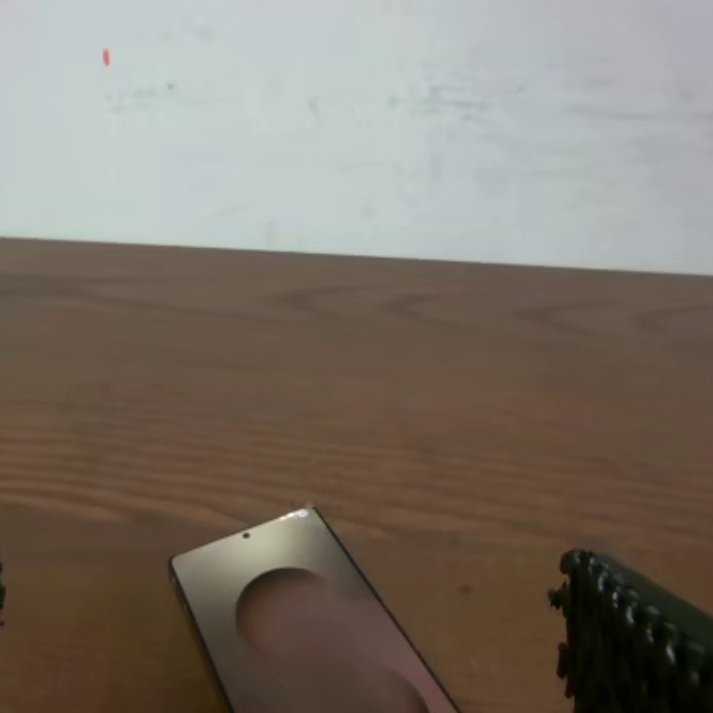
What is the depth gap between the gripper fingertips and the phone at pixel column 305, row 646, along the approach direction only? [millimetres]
108
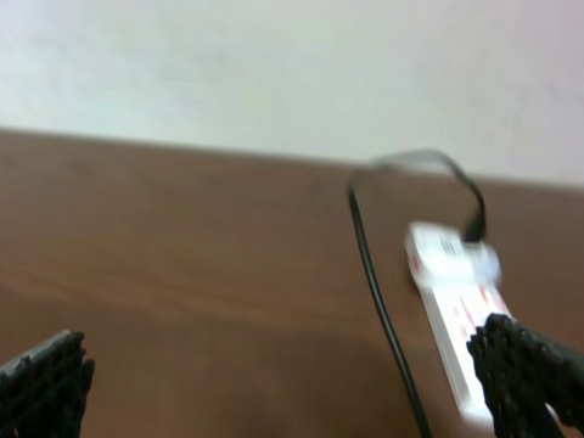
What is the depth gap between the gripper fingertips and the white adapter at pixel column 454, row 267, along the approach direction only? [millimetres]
210
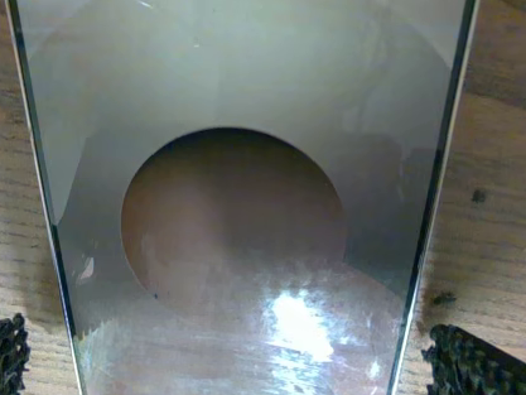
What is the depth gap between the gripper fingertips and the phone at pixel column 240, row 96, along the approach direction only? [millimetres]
11
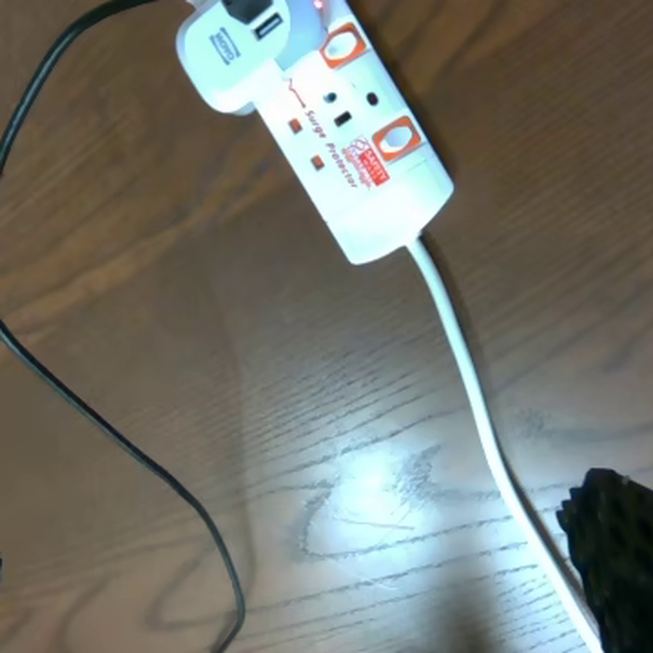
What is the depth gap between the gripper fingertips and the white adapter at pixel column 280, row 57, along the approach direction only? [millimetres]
228
